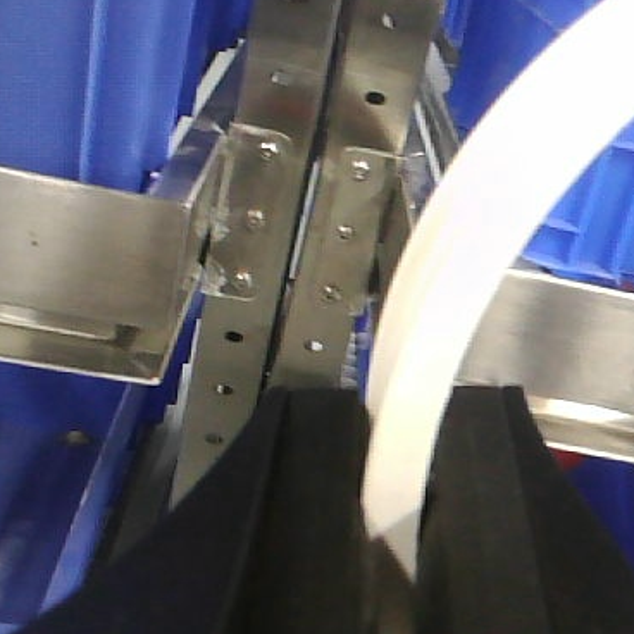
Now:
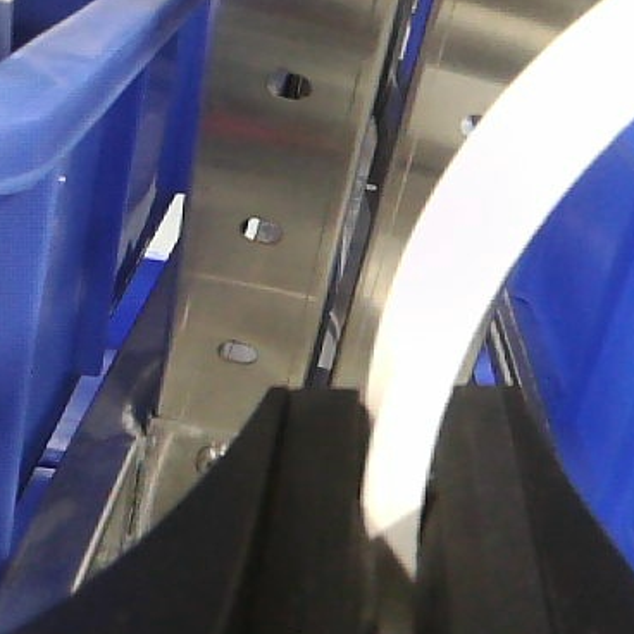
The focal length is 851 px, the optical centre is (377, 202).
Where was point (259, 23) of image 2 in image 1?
out of view
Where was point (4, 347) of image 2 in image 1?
[177, 26]
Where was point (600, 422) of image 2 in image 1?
hidden
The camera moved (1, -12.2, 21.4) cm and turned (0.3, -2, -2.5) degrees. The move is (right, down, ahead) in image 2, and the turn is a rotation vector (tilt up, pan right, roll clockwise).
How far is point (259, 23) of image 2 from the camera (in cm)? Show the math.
In image 1: out of view, so can't triangulate
Depth by eye ≈ 23.1 cm
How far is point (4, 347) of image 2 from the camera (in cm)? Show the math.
In image 1: (177, 26)
Lens distortion: small
Without the rotation = (177, 26) rotated by (-0.3, 2, 2.5) degrees = (216, 24)
Parallax in y = 24 − 347 = -323 px
Pixels from centre = 24 − 202 = -178 px
Depth = (focal length × move down − pixels from centre × move ahead) / parallax = (851 × (-12.2) − (-178) × 21.4) / (-323) = (-10382.2 − (-3809.2)) / (-323) = -6573 / (-323) = 20.3 cm
